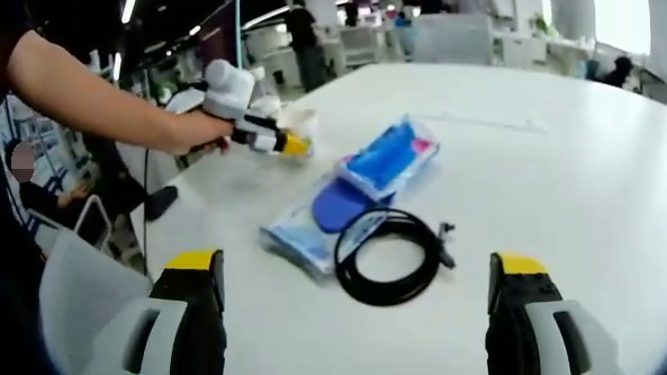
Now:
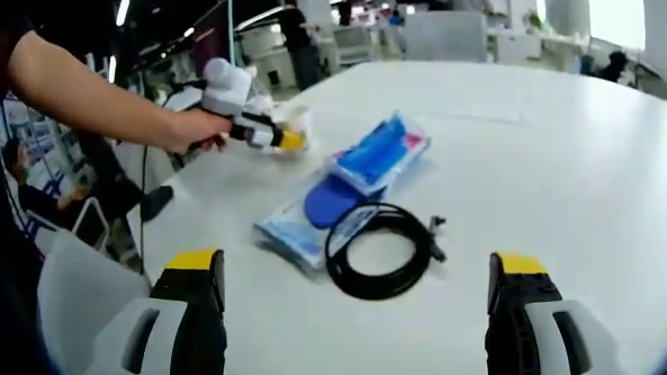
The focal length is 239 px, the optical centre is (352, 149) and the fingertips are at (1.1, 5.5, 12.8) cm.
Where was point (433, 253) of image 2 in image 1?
[442, 259]
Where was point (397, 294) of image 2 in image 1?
[406, 300]
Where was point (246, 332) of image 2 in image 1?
[252, 336]
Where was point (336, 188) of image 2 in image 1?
[345, 193]
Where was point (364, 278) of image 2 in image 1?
[374, 284]
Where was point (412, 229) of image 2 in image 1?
[421, 235]
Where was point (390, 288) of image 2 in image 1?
[399, 295]
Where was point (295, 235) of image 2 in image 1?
[303, 240]
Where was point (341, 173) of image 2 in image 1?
[350, 178]
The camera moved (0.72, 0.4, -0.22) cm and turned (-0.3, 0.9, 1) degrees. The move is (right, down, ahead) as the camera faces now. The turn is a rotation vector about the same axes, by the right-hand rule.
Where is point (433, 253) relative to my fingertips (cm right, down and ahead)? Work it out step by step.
Same point in image 1: (442, 259)
Lens distortion: too large to triangulate
Depth ≈ 19.9 cm
Right of the camera ≈ 7.5 cm
Down from the camera ≈ 9.7 cm
From the fingertips = (right, down, depth) - fingertips = (7.5, 9.7, 19.9) - (1.1, 5.5, 12.8) = (6.4, 4.2, 7.1) cm
Between the fingers? no
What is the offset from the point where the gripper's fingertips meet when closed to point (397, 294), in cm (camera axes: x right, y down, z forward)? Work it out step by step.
Same point in image 1: (406, 300)
Lens distortion: too large to triangulate
Depth ≈ 18.4 cm
Right of the camera ≈ 4.0 cm
Down from the camera ≈ 13.1 cm
From the fingertips = (right, down, depth) - fingertips = (4.0, 13.1, 18.4) - (1.1, 5.5, 12.8) = (2.9, 7.6, 5.6) cm
Between the fingers? no
